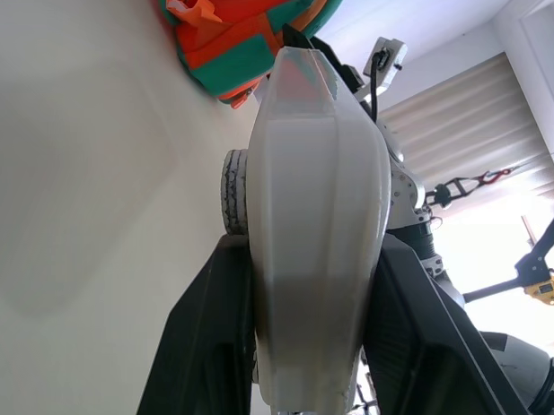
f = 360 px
The white box near [313, 219] — depth in cm?
6.1 centimetres
Guess how far the surface at [312, 254] is from the lens. (in cm)
6.3 centimetres
Guess how far the surface at [339, 387] is from the lens. (in cm)
8.2 centimetres
How far does the surface at [372, 248] lie from the point of view of this shot in cm?
6.3 centimetres
What's the length of the vector from the white box near [313, 219] to the surface at [356, 367] in cm?
4.1 centimetres
Could you work out the distance between the surface at [294, 137] and the surface at [312, 254] in cm?
2.1 centimetres
Say how far the surface at [268, 241] is from the surface at [372, 248]. (in cm)
1.8 centimetres
